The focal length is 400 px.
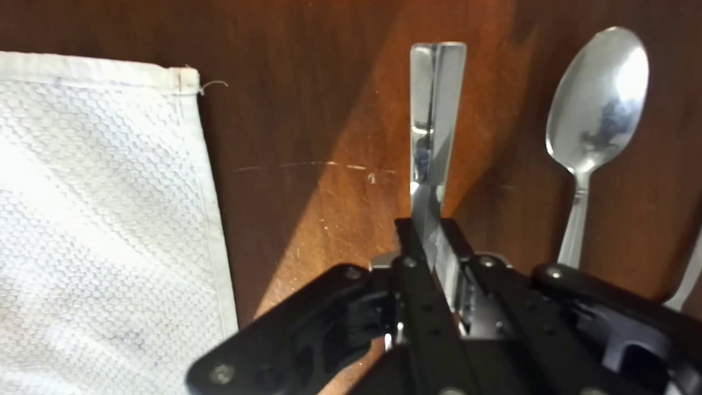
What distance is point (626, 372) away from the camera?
0.331ft

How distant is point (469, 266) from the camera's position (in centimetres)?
12.7

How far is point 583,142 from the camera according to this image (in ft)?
0.523

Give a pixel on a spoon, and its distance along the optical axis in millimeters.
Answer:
(600, 105), 150 millimeters

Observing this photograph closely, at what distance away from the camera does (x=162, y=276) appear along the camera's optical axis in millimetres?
204

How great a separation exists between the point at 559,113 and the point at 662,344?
0.092 metres

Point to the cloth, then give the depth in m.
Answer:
[109, 230], 0.197 m

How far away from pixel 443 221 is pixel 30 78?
0.622 feet

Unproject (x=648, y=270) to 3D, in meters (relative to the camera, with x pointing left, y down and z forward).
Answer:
(-0.136, 0.032, 0.185)

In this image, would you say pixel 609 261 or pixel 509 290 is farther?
pixel 609 261

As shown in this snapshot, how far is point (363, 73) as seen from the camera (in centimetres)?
16.8

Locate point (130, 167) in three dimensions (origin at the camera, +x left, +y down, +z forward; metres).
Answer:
(0.104, -0.016, 0.188)

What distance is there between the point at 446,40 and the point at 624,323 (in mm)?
117

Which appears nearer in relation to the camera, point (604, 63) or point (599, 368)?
point (599, 368)

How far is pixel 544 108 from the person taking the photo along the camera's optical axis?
16.7cm

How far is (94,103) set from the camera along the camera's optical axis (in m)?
0.179

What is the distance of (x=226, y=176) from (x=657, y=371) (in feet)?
0.556

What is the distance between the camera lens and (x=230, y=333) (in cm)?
21.5

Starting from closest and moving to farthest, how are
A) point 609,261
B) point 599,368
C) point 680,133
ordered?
point 599,368
point 680,133
point 609,261
